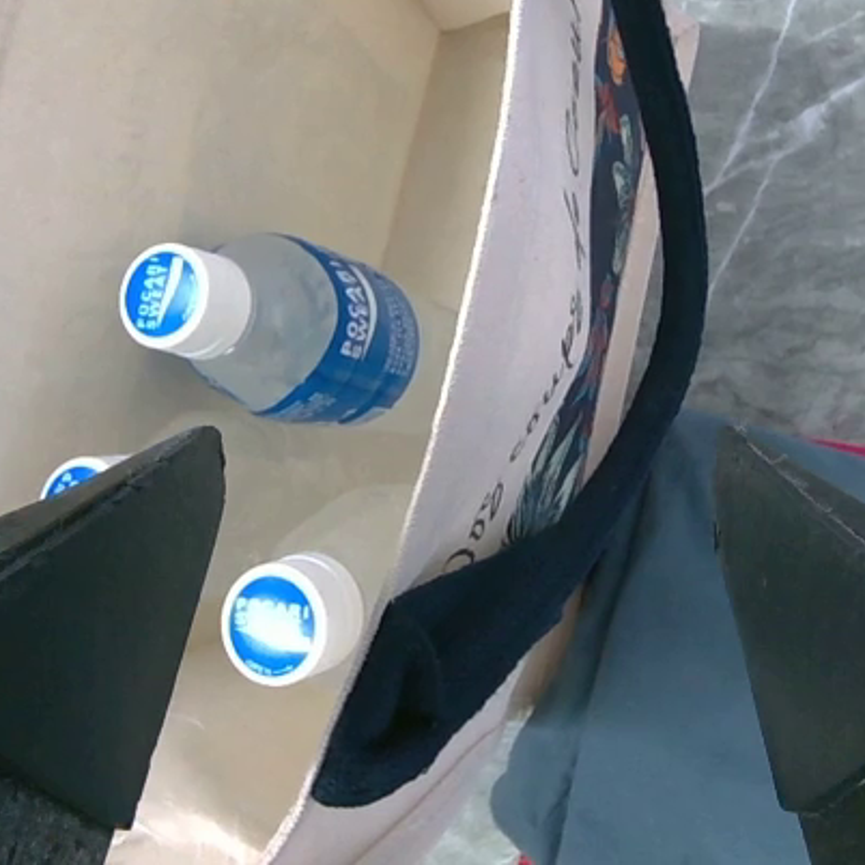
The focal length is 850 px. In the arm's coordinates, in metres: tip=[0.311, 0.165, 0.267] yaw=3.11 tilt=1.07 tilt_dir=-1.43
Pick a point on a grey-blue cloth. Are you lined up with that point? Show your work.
Grey-blue cloth: pixel (640, 758)
Where the gripper would land if it went straight down: (592, 466)
Offset right in the picture ≈ -0.003 m
Offset up in the picture ≈ -0.110 m
Picture right, in the arm's axes = (cos(yaw), sin(yaw)) = (cos(3.11), sin(3.11)) = (-1.000, 0.032)
Picture up, in the arm's axes = (-sin(yaw), cos(yaw)) = (-0.032, -1.000)
Move = offset right * picture right + offset up * picture up = -0.003 * (-1.000, 0.032) + (-0.110) * (-0.032, -1.000) = (0.007, 0.110) m
New position = tip + move = (0.311, 0.165) + (0.007, 0.110) = (0.318, 0.275) m
Length of the move = sqrt(0.007^2 + 0.110^2) = 0.110 m
Lined up (within 0.02 m)? 0.110 >= 0.02, so no
